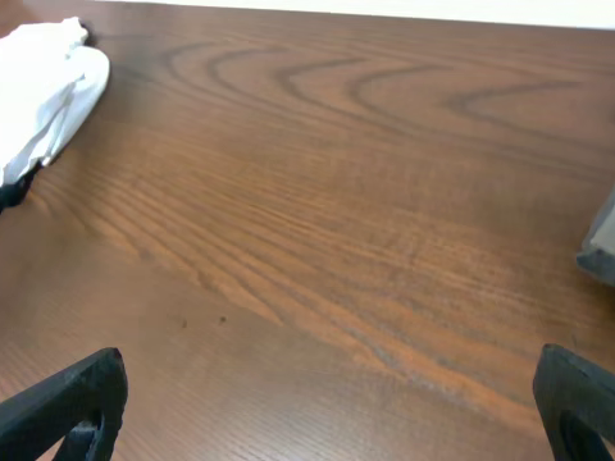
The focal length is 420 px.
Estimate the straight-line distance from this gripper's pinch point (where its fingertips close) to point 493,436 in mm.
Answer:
223

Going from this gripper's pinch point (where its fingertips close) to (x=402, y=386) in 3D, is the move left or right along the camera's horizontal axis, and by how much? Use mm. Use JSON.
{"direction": "right", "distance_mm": 63}

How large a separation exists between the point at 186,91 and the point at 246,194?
0.19 m

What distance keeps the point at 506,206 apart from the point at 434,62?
6.89 inches

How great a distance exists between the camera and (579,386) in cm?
7.7

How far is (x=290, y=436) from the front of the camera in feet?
0.99

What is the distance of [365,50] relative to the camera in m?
0.45

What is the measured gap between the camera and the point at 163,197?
0.45 meters

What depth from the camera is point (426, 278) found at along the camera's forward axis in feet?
1.04

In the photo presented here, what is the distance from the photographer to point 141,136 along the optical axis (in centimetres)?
51.0

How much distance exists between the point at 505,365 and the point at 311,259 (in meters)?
0.17

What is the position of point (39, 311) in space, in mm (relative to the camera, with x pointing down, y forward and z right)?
(84, 442, -278)

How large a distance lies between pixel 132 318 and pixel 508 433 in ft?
1.07

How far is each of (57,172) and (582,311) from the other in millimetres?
582

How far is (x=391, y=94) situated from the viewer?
40.7cm

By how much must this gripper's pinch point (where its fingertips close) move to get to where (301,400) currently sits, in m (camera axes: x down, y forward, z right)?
(0.092, 0.216, -0.008)

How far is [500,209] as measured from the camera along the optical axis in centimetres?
32.0

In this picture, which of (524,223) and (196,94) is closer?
(524,223)

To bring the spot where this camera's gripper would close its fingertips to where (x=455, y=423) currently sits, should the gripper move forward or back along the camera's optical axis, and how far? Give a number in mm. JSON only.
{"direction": "forward", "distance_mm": 175}

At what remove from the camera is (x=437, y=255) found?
322 millimetres

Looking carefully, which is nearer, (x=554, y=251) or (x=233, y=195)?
(x=554, y=251)

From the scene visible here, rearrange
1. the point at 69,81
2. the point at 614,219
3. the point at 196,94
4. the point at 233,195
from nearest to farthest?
the point at 614,219 < the point at 233,195 < the point at 196,94 < the point at 69,81

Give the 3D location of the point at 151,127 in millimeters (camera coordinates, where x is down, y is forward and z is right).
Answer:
(-125, 511, -188)

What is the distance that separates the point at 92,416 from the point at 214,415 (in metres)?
0.27

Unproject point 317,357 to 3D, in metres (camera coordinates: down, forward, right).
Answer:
(0.098, 0.321, 0.008)

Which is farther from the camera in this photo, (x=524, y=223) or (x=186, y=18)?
(x=186, y=18)

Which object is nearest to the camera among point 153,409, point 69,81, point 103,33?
point 153,409
